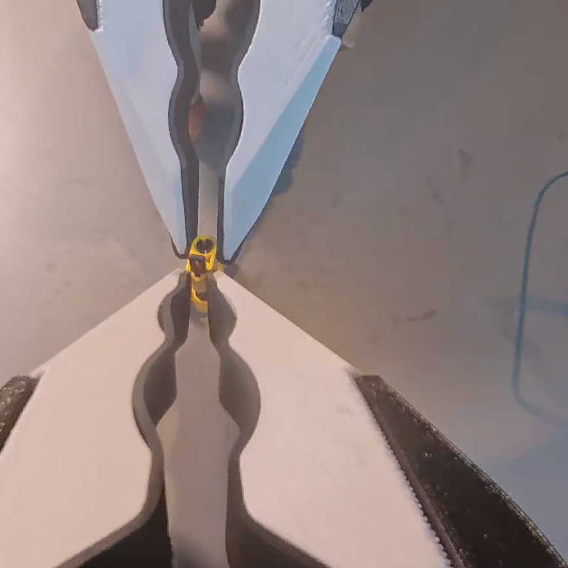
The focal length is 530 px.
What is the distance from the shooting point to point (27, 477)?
2.74 inches

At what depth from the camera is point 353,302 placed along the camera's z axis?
18.4cm

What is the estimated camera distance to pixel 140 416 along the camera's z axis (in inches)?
3.30

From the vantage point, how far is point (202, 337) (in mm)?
168

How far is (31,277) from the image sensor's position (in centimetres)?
16.6

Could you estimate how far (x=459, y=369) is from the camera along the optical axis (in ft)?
0.59

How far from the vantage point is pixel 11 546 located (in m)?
0.06

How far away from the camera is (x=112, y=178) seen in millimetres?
188
